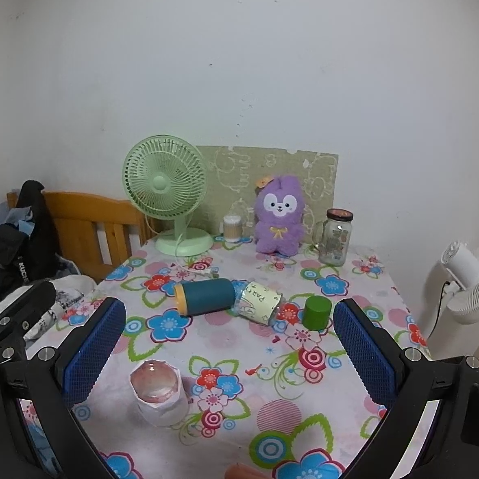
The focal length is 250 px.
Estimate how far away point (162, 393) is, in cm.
22.8
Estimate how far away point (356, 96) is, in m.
0.577
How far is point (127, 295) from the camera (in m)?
0.497
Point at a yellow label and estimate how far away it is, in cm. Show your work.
Position in the image: (259, 301)
Edge pixels: (241, 294), (274, 310)
Size in pixels = √((274 − 241)² + (310 − 294)²) = 37 px
Actual size ≈ 6.2 cm
Distance from the camera = focal length × actual size ÷ size in pixels = 250 × 6.2 ÷ 37 = 41.9 cm
